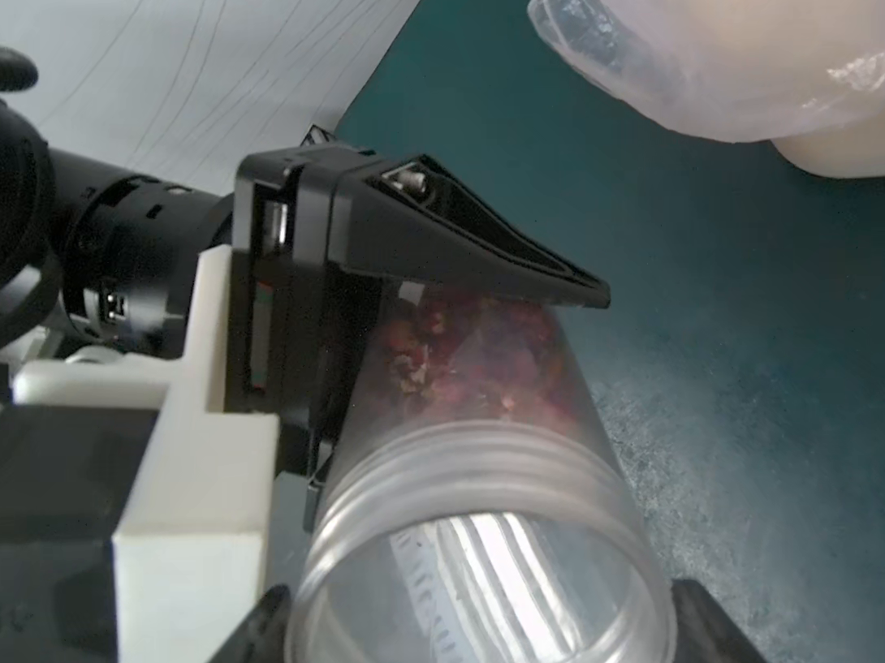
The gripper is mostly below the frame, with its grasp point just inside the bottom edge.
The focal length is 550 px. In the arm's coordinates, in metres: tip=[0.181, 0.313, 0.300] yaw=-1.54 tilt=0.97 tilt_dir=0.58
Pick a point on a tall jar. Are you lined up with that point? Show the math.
Tall jar: at (519, 475)
Spot straight below the gripper: (782, 537)
Offset right in the image ≈ 0.014 m (as if seen from straight overhead; perspective puts the point's pixel left of the landing spot)
Offset up in the image ≈ 0.022 m
Image right, in the arm's axes = (cos(yaw), sin(yaw)) = (cos(-1.54), sin(-1.54)) = (0.031, -1.000)
Image up, in the arm's axes = (-sin(yaw), cos(yaw)) = (1.000, 0.031)
Move = offset right × image right + offset up × image up = 0.014 × (0.031, -1.000) + 0.022 × (1.000, 0.031) = (0.022, -0.013) m
Target = tip + move = (0.181, 0.313) + (0.022, -0.013) = (0.203, 0.300) m
Length of the move = √(0.022² + (-0.013)²) = 0.026 m
Lined up (within 0.02 m)? 0.026 ≥ 0.02, so no
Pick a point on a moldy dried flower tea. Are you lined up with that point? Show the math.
Moldy dried flower tea: at (486, 338)
Spot straight below the gripper: (782, 537)
Offset right in the image ≈ -0.013 m
Offset up in the image ≈ 0.053 m
Image right, in the arm's axes = (cos(yaw), sin(yaw)) = (cos(-1.54), sin(-1.54)) = (0.031, -1.000)
Image up, in the arm's axes = (-sin(yaw), cos(yaw)) = (1.000, 0.031)
Move = offset right × image right + offset up × image up = -0.013 × (0.031, -1.000) + 0.053 × (1.000, 0.031) = (0.053, 0.015) m
Target = tip + move = (0.181, 0.313) + (0.053, 0.015) = (0.234, 0.328) m
Length of the move = √(0.053² + 0.015²) = 0.055 m
Lined up (within 0.02 m)? 0.055 ≥ 0.02, so no
